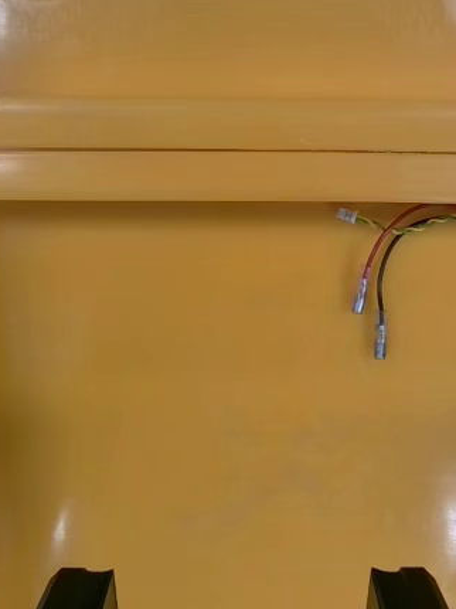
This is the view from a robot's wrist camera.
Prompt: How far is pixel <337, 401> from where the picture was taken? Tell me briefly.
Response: Pixel <337, 401> has a depth from the camera of 0.264 m.

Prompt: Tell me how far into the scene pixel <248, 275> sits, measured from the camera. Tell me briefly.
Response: Relative to the camera, pixel <248, 275> sits at a depth of 0.249 m.

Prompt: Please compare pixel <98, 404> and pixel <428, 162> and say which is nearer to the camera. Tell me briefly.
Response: The nearer to the camera, of pixel <98, 404> and pixel <428, 162>, is pixel <428, 162>.

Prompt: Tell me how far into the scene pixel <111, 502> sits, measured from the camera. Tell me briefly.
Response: The camera is separated from pixel <111, 502> by 0.280 m.

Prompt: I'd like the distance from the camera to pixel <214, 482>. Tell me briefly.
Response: Pixel <214, 482> has a depth from the camera of 0.276 m.

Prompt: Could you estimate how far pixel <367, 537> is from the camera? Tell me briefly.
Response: Pixel <367, 537> appears at a camera distance of 0.282 m.

